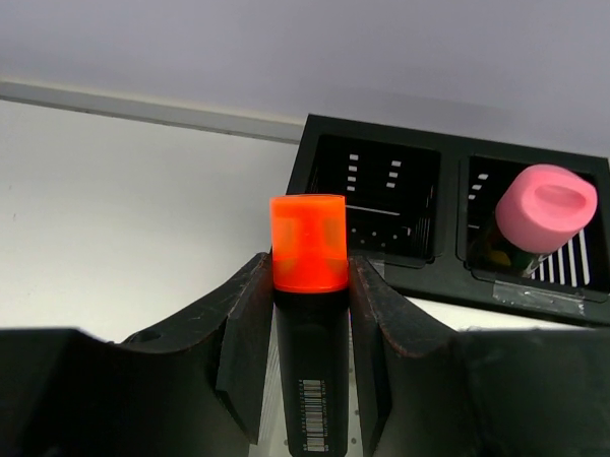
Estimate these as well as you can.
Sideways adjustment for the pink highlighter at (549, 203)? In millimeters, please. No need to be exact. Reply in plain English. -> To line the gripper up with the pink highlighter at (549, 203), it needs to move 119 mm right.
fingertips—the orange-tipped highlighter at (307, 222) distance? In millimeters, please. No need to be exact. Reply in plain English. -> The orange-tipped highlighter at (307, 222) sits 29 mm from the gripper's fingertips.
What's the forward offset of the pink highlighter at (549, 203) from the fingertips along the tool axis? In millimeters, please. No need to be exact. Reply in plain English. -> The approach-axis offset between the TCP and the pink highlighter at (549, 203) is 51 mm.
